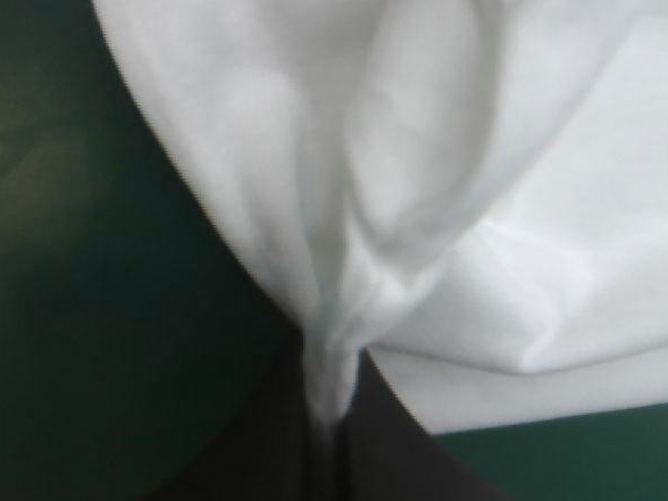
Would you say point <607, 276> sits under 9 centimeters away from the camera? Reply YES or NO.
NO.

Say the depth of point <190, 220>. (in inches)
~4.1 inches.

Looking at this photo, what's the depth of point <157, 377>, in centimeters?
~11.3 centimeters.

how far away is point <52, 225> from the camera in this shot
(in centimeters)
~9.9 centimeters.

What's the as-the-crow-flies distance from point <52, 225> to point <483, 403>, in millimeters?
~95 millimeters.

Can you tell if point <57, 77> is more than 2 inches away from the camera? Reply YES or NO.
YES.

